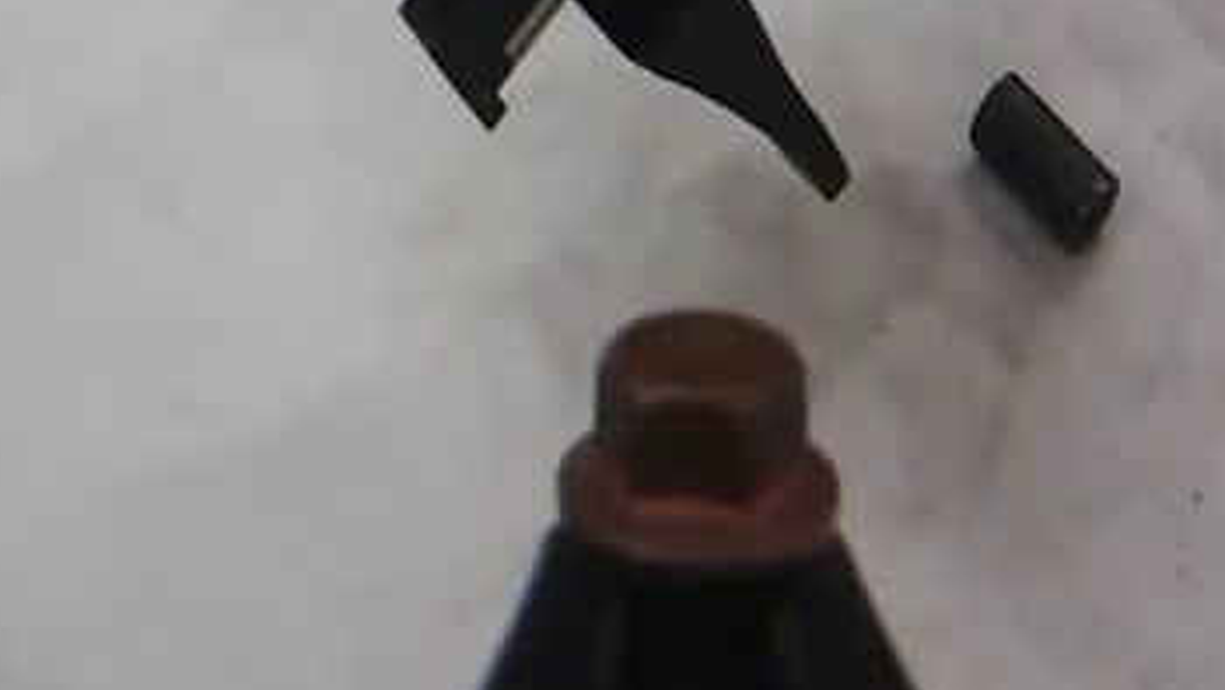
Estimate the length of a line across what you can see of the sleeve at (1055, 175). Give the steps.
Physical span ≈ 3.7 cm
Endpoints: (985, 101), (1103, 226)
Span in the image = √((1103 − 985)² + (226 − 101)²) = 172 px
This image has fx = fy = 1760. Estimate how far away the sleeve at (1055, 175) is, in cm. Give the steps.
Distance from the camera = focal length × physical span ÷ span in the image = 1760 × 3.7 ÷ 172 = 37.9 cm
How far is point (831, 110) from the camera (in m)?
0.406
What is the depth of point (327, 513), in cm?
36.0
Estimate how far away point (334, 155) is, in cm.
40.5
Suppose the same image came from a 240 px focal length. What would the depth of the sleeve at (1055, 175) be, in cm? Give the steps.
Distance from the camera = focal length × physical span ÷ span in the image = 240 × 3.7 ÷ 172 = 5.2 cm
